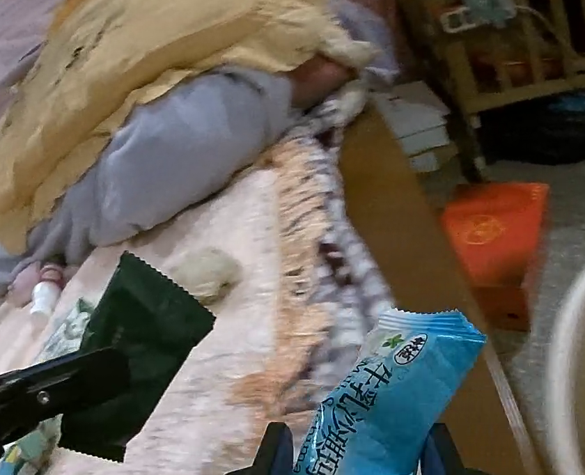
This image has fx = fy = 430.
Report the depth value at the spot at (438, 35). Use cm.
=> 87
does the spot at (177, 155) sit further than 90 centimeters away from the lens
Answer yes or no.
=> No
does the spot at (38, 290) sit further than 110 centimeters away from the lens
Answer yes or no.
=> No
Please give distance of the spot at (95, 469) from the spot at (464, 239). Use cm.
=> 71
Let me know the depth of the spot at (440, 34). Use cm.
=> 85
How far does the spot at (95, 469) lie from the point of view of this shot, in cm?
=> 27
